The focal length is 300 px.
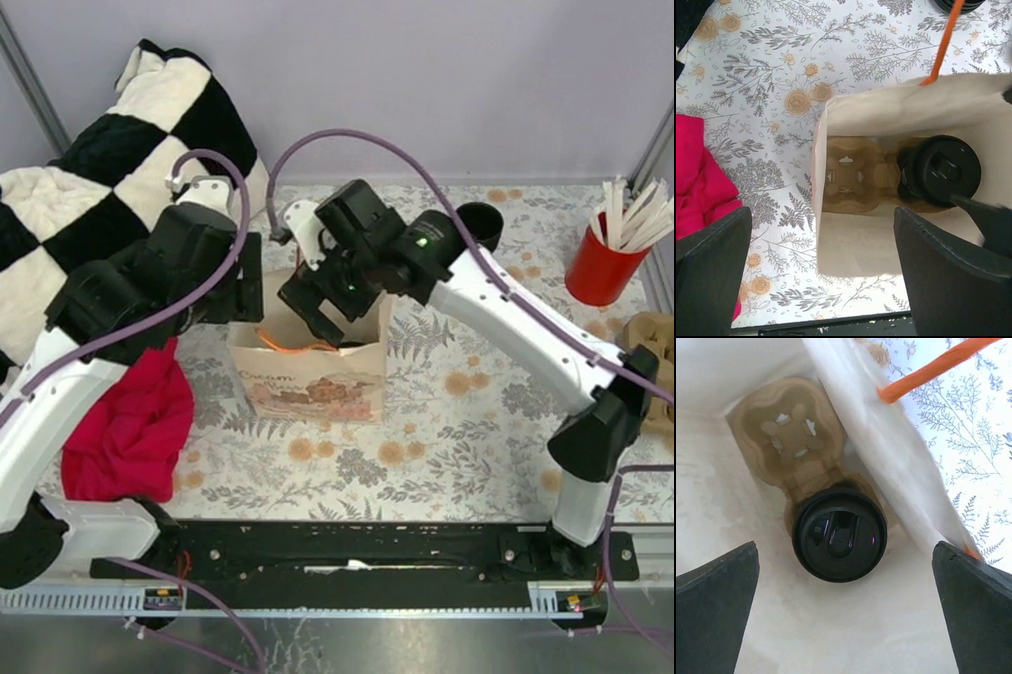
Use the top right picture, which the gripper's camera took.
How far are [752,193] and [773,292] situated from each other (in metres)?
0.153

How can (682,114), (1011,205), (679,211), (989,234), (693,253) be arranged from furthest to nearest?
(682,114) → (679,211) → (1011,205) → (989,234) → (693,253)

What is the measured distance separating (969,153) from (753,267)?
1.124 ft

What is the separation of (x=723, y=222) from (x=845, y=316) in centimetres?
40.5

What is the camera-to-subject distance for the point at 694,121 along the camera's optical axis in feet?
1.430

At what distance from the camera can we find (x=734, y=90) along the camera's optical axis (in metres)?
0.454

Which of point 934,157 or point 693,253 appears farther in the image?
point 934,157

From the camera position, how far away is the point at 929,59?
485 mm

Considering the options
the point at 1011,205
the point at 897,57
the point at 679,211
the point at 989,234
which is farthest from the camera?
the point at 897,57

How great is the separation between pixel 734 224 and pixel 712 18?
1.476 feet

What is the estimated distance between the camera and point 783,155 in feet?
1.503

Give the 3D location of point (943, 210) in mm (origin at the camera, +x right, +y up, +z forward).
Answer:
(117, -51, 359)

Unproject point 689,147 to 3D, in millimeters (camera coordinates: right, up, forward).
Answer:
(-229, 31, 434)

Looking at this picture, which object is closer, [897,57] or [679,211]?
[679,211]

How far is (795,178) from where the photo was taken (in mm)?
459

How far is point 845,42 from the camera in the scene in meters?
0.473

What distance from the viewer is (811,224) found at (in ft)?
1.504

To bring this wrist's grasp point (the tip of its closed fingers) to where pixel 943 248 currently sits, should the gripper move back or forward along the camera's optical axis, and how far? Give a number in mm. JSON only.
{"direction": "back", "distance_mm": 57}

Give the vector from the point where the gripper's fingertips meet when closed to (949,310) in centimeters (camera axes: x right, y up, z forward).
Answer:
(3.9, -2.0, -6.4)

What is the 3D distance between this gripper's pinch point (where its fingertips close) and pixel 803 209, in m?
0.317

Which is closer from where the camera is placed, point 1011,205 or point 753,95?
point 1011,205

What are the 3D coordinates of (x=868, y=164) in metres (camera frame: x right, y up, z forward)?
(0.036, 0.005, 0.449)

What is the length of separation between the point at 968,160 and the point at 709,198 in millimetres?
353

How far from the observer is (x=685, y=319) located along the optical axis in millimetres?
77

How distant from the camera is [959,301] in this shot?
0.079 m

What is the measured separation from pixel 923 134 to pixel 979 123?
76 millimetres

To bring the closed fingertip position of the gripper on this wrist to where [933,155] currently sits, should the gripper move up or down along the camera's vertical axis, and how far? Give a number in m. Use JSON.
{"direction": "up", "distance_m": 0.035}
